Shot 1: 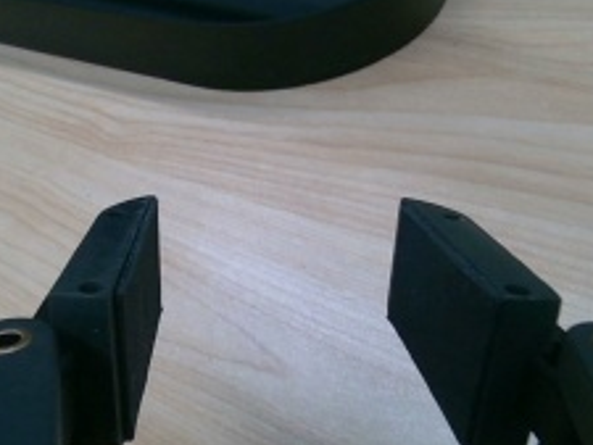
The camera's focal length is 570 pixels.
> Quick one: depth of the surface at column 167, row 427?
About 14.2 centimeters.
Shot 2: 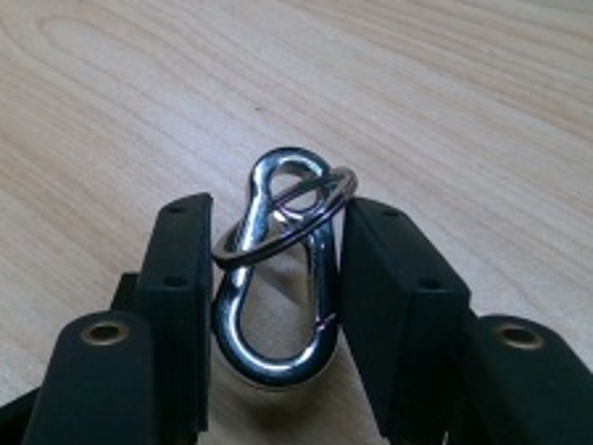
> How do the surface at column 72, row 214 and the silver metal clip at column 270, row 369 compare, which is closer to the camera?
The silver metal clip at column 270, row 369, I think.
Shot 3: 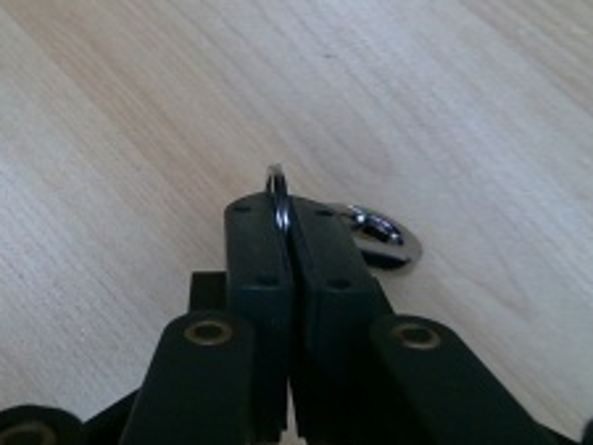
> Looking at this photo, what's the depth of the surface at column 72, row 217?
Roughly 14.6 centimeters.
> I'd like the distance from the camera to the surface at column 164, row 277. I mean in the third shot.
The camera is 14.5 centimeters from the surface at column 164, row 277.
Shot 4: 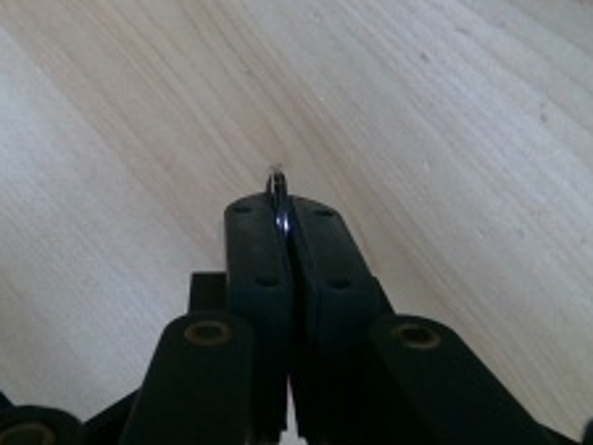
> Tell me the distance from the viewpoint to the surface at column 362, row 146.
The depth is 20.8 centimeters.
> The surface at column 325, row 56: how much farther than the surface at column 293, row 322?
That's about 12.0 centimeters.
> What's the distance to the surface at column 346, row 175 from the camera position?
I'd estimate 20.8 centimeters.
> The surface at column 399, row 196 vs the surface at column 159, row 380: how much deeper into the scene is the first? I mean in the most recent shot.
Approximately 14.7 centimeters.
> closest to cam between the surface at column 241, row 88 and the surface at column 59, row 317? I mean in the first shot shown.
The surface at column 59, row 317, by the look of it.
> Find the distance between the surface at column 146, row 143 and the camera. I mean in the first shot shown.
21.4 centimeters.
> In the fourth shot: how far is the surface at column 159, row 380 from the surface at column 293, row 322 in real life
About 2.6 centimeters, straight-line.
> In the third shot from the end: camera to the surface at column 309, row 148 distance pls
About 13.9 centimeters.
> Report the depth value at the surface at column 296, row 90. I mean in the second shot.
The depth is 14.7 centimeters.
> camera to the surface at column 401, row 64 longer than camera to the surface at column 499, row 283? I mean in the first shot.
Yes.
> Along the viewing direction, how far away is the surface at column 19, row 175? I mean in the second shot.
Roughly 13.1 centimeters from the viewpoint.
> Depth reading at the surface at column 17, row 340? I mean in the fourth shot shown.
I'd estimate 20.0 centimeters.
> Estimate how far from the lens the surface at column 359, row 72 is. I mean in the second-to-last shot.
Around 15.6 centimeters.
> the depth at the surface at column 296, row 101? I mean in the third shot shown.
It's roughly 15.4 centimeters from the lens.
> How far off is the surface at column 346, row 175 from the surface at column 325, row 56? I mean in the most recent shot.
Approximately 4.2 centimeters.
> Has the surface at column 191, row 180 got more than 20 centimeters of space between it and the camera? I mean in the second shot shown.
No.
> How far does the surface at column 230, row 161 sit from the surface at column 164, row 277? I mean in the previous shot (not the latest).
3.5 centimeters
